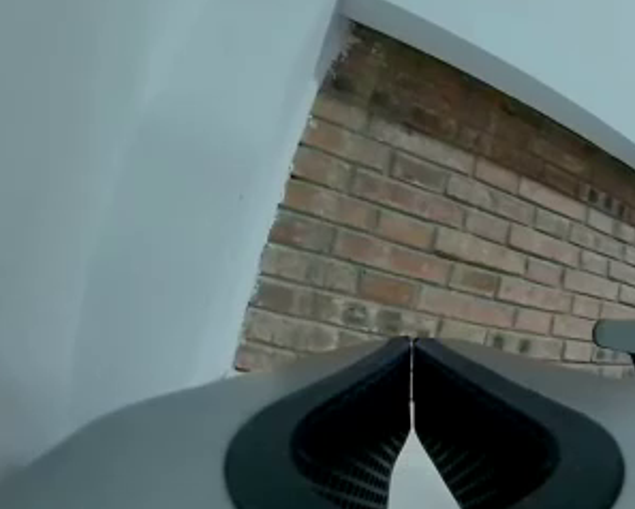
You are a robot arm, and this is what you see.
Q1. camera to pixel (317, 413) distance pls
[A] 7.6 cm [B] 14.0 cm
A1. A

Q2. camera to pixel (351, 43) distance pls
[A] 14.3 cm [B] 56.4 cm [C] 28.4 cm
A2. B

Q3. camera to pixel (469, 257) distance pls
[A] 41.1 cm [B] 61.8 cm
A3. B

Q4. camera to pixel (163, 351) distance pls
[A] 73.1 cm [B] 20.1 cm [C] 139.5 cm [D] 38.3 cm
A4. D

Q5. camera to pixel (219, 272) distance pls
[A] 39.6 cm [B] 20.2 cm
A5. A

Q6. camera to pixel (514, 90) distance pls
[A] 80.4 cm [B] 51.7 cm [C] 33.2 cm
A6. B

